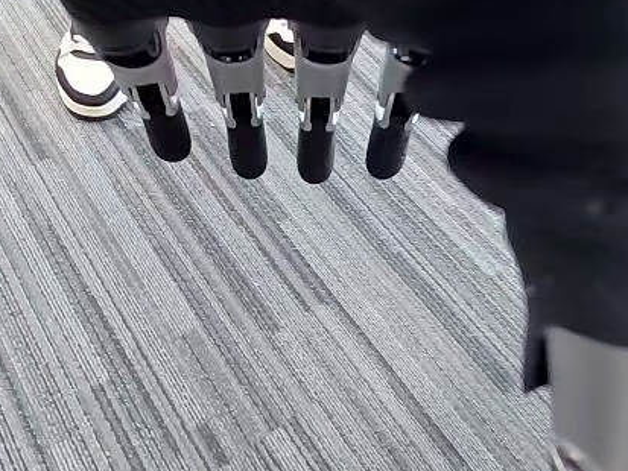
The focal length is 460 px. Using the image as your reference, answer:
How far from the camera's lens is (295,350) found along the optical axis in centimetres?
53.8

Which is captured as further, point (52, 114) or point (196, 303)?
point (52, 114)

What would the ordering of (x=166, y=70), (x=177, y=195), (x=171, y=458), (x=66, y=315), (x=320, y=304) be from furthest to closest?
(x=177, y=195) > (x=320, y=304) > (x=66, y=315) > (x=171, y=458) > (x=166, y=70)

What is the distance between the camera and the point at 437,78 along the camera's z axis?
0.178 ft

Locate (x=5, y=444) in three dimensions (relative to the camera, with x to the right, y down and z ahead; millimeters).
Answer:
(-295, 200, 425)

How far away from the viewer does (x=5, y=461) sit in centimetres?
41.7

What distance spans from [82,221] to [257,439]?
1.125ft

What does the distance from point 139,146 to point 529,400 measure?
615 millimetres

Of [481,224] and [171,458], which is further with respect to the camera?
[481,224]

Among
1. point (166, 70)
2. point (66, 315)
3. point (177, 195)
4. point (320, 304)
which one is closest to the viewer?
point (166, 70)

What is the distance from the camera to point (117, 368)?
0.484m

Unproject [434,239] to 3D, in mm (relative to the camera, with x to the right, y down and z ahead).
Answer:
(173, 6, 672)

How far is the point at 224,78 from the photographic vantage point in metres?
0.140

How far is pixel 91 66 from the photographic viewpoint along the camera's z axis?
2.140 feet

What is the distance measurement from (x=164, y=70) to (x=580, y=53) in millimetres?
115

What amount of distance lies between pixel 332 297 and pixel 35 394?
13.48 inches

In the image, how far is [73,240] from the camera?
1.825 feet

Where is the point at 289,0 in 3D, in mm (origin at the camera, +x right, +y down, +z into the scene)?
(-4, -37, 75)

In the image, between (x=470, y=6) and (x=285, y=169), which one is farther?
(x=285, y=169)

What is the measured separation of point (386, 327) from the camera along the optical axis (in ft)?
1.894

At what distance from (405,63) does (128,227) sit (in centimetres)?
54.2

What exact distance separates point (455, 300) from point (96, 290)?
17.85 inches

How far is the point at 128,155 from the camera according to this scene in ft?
2.115
